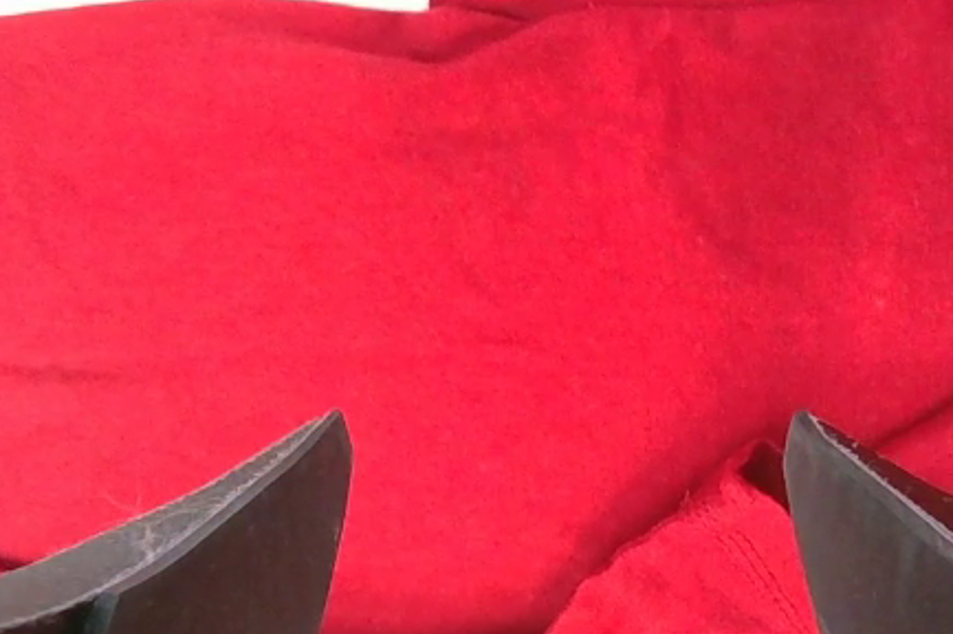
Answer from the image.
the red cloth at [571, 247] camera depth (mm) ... 258
